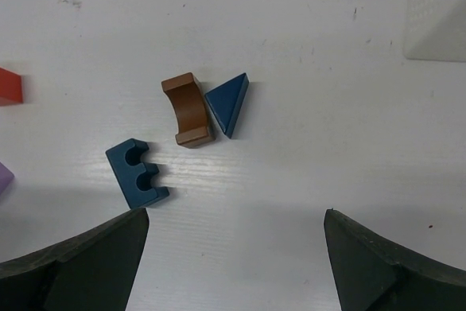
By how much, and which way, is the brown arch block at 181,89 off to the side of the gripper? 0.053 m to the left.
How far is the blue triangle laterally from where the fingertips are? 0.012 m to the left.
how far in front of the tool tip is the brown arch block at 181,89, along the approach Roughly 0.157 m.
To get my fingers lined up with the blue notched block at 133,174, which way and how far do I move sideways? 0.095 m to the left.
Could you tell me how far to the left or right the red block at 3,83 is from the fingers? 0.231 m to the left.
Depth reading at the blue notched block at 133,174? Roughly 0.277 m.
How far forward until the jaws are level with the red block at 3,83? Roughly 0.178 m.
